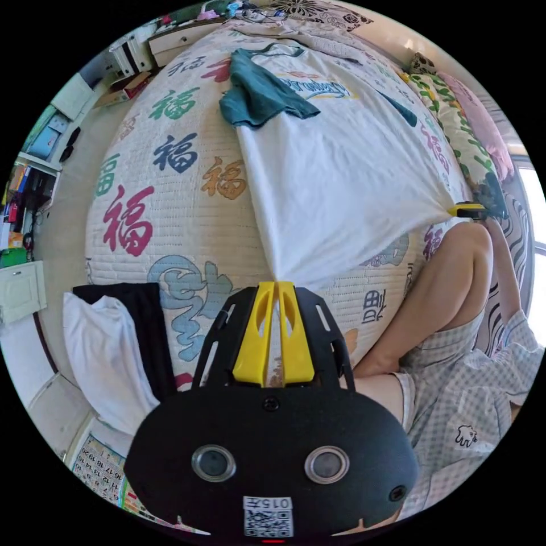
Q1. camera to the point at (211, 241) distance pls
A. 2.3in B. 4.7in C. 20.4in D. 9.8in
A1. D

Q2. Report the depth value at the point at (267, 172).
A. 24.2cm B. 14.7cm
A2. A

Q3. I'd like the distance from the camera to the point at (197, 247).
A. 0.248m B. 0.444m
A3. A

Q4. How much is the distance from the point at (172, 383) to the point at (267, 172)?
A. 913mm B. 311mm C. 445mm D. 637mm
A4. C

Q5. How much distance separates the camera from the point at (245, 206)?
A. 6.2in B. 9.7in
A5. B

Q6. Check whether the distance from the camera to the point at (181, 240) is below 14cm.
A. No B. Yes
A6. A

